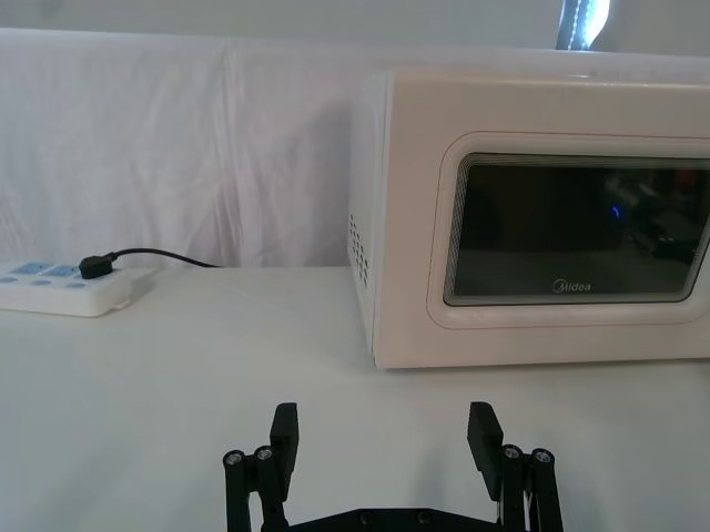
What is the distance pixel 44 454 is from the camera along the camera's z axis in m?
0.30

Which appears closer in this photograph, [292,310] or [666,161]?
[666,161]

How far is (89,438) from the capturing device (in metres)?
0.31

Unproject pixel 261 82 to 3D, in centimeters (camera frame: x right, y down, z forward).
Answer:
(-13.6, -25.6, 60.9)

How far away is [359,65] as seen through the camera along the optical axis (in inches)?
24.14

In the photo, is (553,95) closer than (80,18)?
Yes

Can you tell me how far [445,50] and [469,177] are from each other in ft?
1.25

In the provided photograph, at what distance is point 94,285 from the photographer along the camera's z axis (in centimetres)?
48.7

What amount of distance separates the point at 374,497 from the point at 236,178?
0.51 meters

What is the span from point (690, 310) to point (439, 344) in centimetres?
23.5

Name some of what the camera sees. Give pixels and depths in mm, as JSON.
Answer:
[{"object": "microwave door", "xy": [577, 233], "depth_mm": 363}, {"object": "white power strip", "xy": [70, 288], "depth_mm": 476}]

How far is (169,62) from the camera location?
59.2 cm

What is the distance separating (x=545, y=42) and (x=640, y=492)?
2.733 feet

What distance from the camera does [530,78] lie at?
0.31 meters

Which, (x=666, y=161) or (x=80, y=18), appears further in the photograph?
(x=80, y=18)

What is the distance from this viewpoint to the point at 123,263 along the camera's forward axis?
2.180ft

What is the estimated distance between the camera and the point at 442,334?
382mm

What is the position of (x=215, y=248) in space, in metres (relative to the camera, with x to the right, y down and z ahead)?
(-0.224, -0.027, 0.687)
